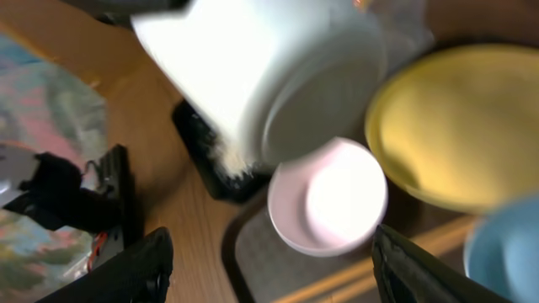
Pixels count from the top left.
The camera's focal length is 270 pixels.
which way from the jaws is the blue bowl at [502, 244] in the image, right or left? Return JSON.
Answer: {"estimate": "right"}
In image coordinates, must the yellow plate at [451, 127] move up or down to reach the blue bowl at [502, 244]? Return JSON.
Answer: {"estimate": "down"}
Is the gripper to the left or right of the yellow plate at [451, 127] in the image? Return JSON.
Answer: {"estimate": "left"}
